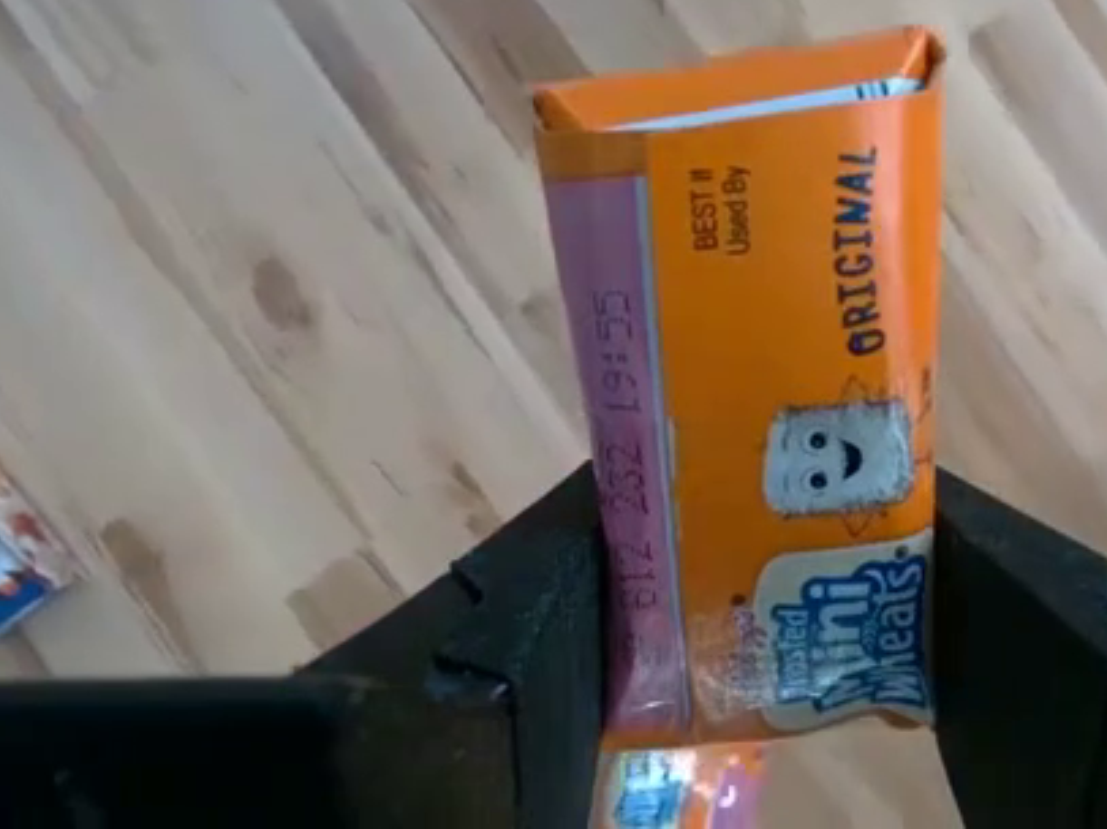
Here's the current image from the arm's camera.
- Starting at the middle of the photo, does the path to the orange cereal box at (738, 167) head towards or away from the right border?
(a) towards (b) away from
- a
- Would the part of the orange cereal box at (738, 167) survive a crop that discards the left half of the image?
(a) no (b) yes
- b
